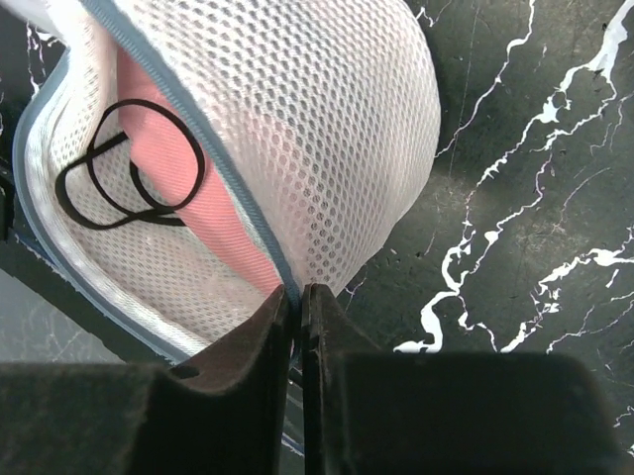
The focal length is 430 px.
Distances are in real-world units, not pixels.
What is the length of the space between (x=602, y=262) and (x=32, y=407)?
0.25 meters

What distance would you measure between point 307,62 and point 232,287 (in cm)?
11.0

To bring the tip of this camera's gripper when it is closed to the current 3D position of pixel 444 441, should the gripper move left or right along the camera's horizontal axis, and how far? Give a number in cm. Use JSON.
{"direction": "right", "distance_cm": 1.6}

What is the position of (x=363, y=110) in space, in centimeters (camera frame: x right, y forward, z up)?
(1.6, 14.9, 4.4)

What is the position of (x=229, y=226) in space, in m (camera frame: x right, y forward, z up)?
(-0.041, 0.201, 0.005)

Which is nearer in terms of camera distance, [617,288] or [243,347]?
[243,347]

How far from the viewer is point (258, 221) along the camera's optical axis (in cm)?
12.5

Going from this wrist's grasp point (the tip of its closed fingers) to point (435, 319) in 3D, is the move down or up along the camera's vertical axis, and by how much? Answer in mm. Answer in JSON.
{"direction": "down", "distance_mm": 33}

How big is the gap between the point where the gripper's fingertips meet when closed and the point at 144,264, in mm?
88

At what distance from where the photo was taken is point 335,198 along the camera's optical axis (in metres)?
0.14

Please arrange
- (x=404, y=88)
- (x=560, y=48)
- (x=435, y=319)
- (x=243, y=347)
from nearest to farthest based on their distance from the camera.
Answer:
(x=243, y=347) < (x=404, y=88) < (x=560, y=48) < (x=435, y=319)

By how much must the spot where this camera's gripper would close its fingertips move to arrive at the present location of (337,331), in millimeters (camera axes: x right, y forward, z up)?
(11, -53, -2)

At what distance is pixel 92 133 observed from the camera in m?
0.19

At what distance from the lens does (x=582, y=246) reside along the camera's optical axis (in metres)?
0.22

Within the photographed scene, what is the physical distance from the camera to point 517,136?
0.21 metres

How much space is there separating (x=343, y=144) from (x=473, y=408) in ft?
0.39

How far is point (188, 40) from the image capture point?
115 millimetres

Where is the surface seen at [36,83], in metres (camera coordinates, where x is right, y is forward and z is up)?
(-0.216, 0.330, 0.118)

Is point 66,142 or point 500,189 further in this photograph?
point 500,189

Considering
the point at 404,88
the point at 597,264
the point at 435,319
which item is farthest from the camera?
the point at 435,319

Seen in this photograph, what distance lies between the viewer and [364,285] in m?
0.28

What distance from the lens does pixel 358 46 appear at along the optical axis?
14.9cm

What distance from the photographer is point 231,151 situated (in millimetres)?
118

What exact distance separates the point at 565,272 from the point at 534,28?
12.5cm

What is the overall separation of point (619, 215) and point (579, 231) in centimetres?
1.9

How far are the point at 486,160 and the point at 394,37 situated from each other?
9.0 centimetres

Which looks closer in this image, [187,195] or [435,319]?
[187,195]
